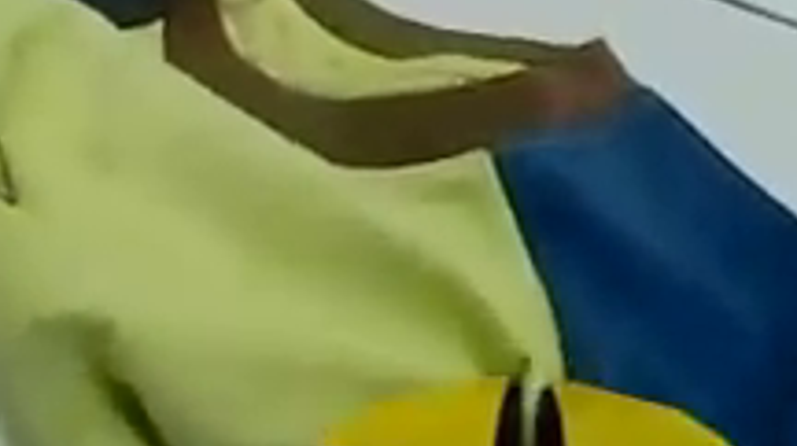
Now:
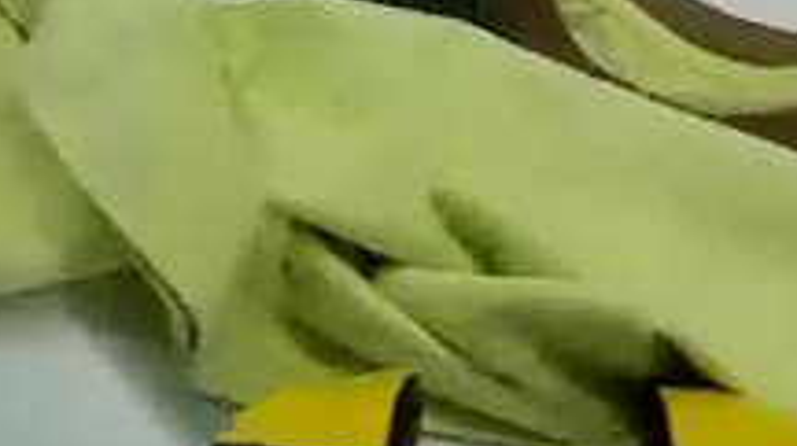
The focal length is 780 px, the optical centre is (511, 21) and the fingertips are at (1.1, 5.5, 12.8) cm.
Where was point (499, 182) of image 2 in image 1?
[40, 145]
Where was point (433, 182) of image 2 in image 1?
out of view
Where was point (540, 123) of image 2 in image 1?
[96, 99]
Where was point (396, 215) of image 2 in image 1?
out of view
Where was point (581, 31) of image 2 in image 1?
[232, 17]
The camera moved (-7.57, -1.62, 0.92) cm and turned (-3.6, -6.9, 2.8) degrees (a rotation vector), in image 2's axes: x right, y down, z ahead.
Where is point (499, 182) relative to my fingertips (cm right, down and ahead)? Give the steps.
Match in image 1: (40, 145)
Lens distortion: too large to triangulate
Depth ≈ 13.9 cm
Right of the camera = (x - centre x) × depth / focal length = (499 - 511) × 13.9 / 780 = -0.2 cm
Down from the camera = (y - centre y) × depth / focal length = (182 - 21) × 13.9 / 780 = 2.9 cm
From the fingertips = (right, down, depth) - fingertips = (-0.2, 2.9, 13.9) - (1.1, 5.5, 12.8) = (-1.3, -2.6, 1.1) cm
Would the fingertips close on that exact spot? no
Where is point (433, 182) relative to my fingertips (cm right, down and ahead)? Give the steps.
Match in image 1: out of view, so can't triangulate
Depth ≈ 14.3 cm
Right of the camera = (x - centre x) × depth / focal length = (433 - 511) × 14.3 / 780 = -1.4 cm
Down from the camera = (y - centre y) × depth / focal length = (182 - 21) × 14.3 / 780 = 3.0 cm
From the fingertips = (right, down, depth) - fingertips = (-1.4, 3.0, 14.3) - (1.1, 5.5, 12.8) = (-2.5, -2.5, 1.5) cm
Would the fingertips close on that exact spot? no
